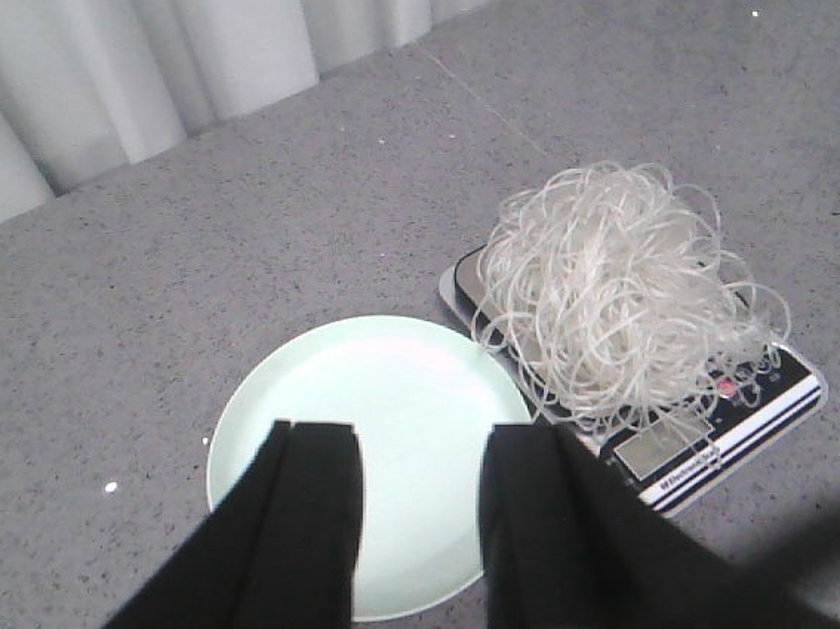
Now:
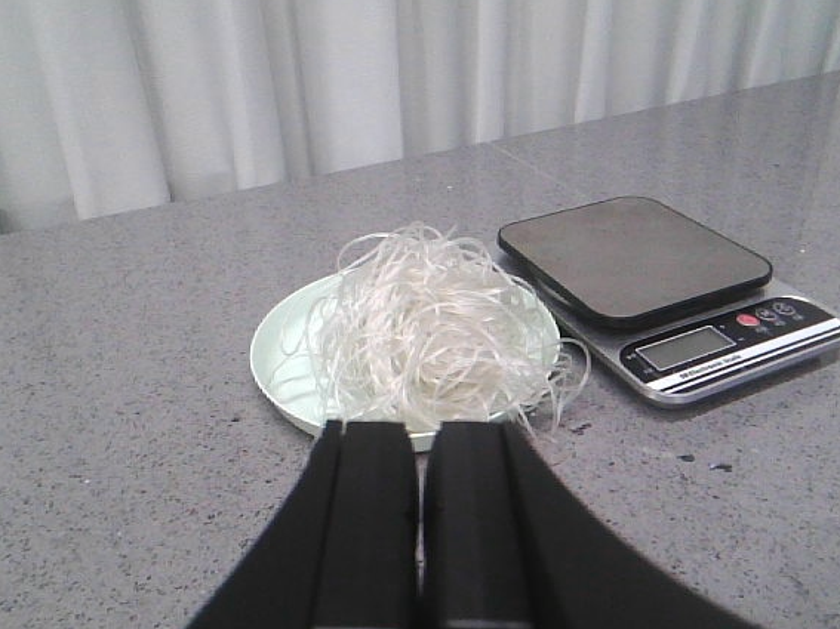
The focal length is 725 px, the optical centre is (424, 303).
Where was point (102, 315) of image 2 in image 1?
[26, 422]
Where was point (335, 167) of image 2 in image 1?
[240, 108]
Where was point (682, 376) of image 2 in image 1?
[669, 487]
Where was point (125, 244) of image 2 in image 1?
[18, 287]
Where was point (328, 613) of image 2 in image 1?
on the gripper
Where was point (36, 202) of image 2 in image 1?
out of view
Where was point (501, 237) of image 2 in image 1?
[459, 283]
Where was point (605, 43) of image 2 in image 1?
out of view
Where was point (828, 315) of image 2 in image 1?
[811, 371]
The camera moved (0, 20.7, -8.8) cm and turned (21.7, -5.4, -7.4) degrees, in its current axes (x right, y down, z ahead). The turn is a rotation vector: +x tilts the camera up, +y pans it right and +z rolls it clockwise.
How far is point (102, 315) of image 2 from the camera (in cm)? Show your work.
In image 1: (26, 422)
Lens distortion: small
With the camera's turn undone = (26, 422) rotated by (-21.7, 5.4, 7.4) degrees = (35, 667)
Disparity in y = 667 - 315 = 352 px
Pixels from centre = 667 - 303 = 364 px
Depth = (focal length · move down - pixels from centre · move ahead) / disparity = (725 · 20.7 - 364 · (-8.8)) / 352 = (15007.5 - (-3203.2)) / 352 = 18210.7 / 352 = 51.7 cm
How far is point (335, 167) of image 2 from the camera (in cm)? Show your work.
In image 1: (240, 108)
Lens distortion: small
With the camera's turn undone = (240, 108) rotated by (-21.7, 5.4, 7.4) degrees = (324, 371)
Disparity in y = 371 - 167 = 204 px
Pixels from centre = 371 - 303 = 68 px
Depth = (focal length · move down - pixels from centre · move ahead) / disparity = (725 · 20.7 - 68 · (-8.8)) / 204 = (15007.5 - (-598.4)) / 204 = 15605.9 / 204 = 76.5 cm
